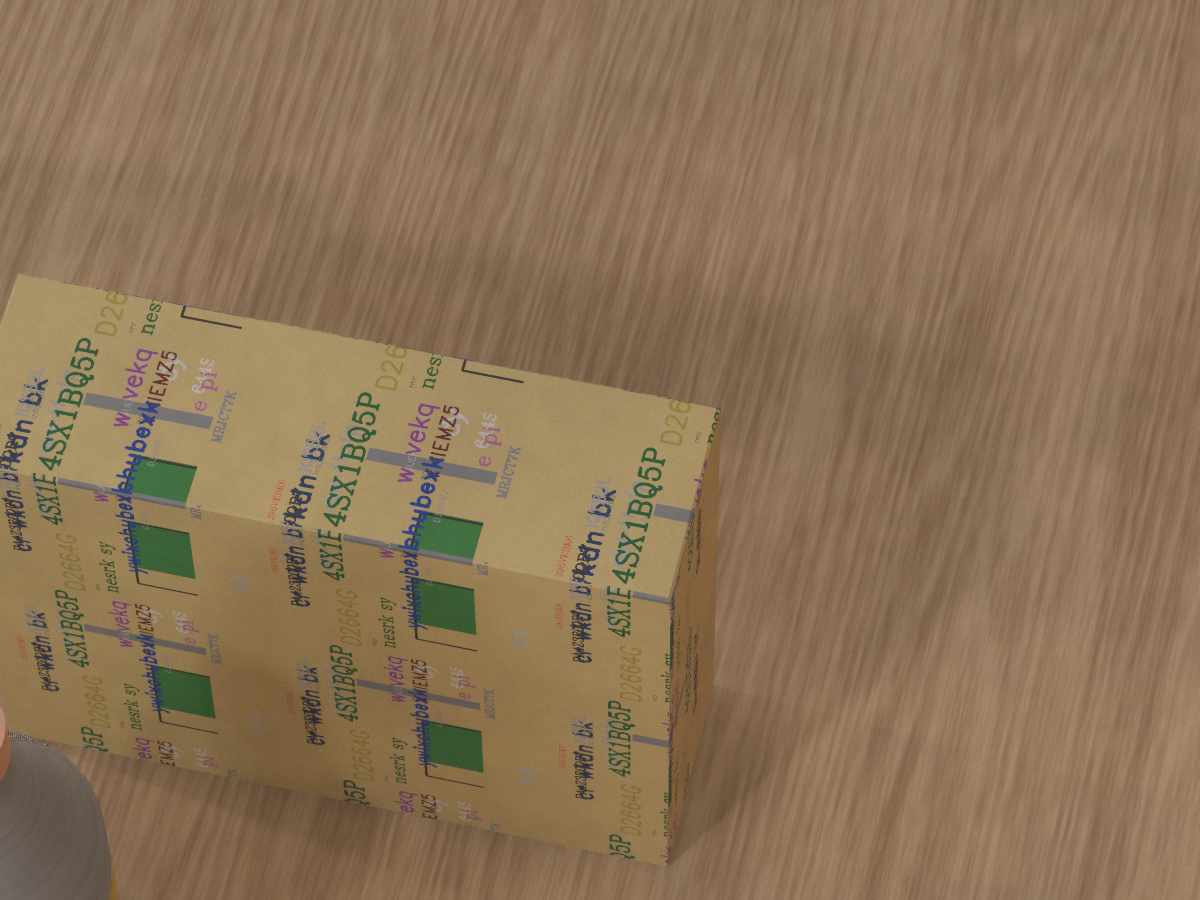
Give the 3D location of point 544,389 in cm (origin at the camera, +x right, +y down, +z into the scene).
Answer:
(-1.5, -1.7, 141.5)

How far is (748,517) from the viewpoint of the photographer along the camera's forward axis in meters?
1.57

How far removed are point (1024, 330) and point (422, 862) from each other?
0.862 ft

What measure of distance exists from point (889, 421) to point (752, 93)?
13.2 cm

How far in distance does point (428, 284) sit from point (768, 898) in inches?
9.44

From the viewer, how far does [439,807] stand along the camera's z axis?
151.3 cm

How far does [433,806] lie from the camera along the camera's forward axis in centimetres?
151.3

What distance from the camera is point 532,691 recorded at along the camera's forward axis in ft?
4.72

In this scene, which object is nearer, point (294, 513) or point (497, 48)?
point (294, 513)

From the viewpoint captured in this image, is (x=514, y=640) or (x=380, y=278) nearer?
(x=514, y=640)

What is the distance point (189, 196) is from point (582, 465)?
28.2 cm

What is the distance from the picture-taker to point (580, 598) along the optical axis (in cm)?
138.9

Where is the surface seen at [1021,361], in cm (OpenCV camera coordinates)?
(13.1, -2.8, 160.5)

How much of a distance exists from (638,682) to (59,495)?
167 millimetres

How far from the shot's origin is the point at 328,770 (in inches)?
59.42

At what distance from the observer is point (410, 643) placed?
143.2 cm

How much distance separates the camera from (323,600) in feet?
4.67

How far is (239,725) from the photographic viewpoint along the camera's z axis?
58.98 inches

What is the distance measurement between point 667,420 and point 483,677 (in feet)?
0.30

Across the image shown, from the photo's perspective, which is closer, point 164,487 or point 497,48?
point 164,487

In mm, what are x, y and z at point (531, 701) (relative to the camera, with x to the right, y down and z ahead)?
(-19, 71, 1445)
